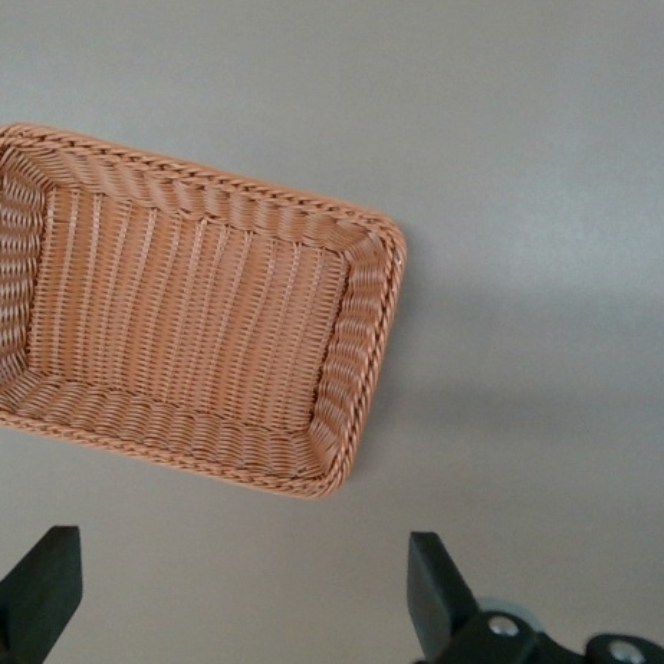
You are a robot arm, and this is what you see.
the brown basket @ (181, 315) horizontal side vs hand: left
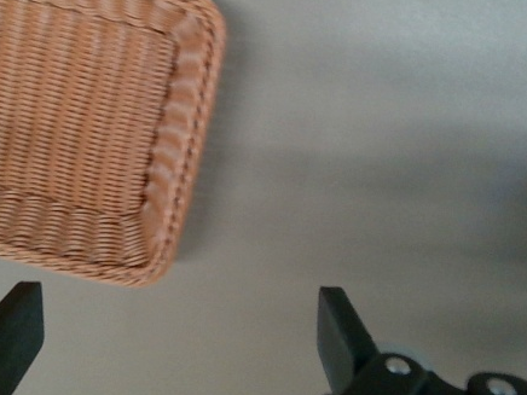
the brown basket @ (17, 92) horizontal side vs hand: left
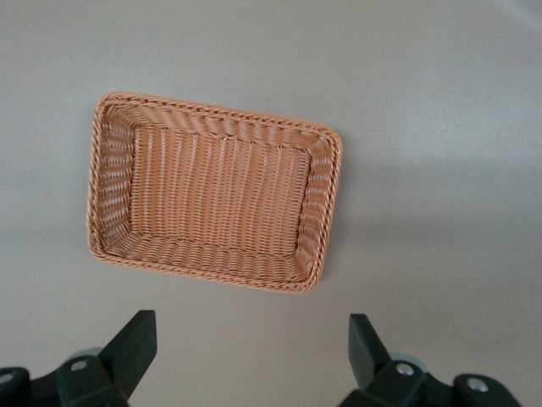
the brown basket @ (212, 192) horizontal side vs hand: left
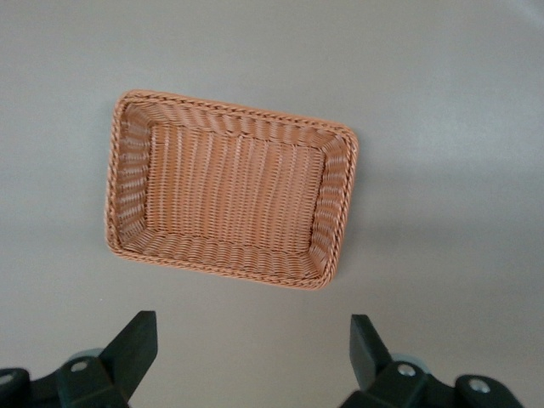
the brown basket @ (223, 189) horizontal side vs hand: left
